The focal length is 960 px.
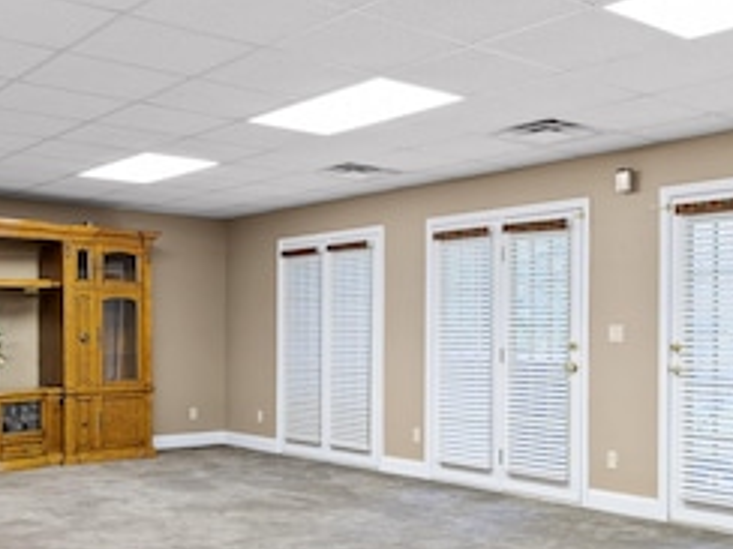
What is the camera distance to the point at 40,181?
25.8 feet

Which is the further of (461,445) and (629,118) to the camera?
(461,445)

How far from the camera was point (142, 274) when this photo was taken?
9.08 metres

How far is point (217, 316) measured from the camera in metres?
10.0

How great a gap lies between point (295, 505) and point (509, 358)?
1904 millimetres

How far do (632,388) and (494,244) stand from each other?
5.27ft

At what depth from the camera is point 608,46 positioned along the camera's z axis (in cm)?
413

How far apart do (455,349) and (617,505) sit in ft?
6.04

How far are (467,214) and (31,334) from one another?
14.2 feet

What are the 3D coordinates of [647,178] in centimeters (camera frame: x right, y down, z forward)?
(183, -62, 620)

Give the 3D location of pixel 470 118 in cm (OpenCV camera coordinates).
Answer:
(60, -88, 549)

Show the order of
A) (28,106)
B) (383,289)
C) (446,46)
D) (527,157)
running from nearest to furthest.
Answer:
1. (446,46)
2. (28,106)
3. (527,157)
4. (383,289)

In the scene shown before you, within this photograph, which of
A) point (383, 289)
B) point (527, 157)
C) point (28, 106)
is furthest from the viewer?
point (383, 289)

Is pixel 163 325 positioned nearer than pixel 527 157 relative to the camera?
No

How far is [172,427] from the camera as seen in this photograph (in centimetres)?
962

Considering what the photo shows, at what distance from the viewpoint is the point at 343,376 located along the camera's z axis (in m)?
8.53

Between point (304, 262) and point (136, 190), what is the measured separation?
5.55 feet

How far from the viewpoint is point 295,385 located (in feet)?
29.8

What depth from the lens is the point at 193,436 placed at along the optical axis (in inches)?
384

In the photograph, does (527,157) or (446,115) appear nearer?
(446,115)

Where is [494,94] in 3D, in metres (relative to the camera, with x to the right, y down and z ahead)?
(0.66, -0.92, 4.95)

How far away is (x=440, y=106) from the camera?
5209 mm

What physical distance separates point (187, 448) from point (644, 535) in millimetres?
5304
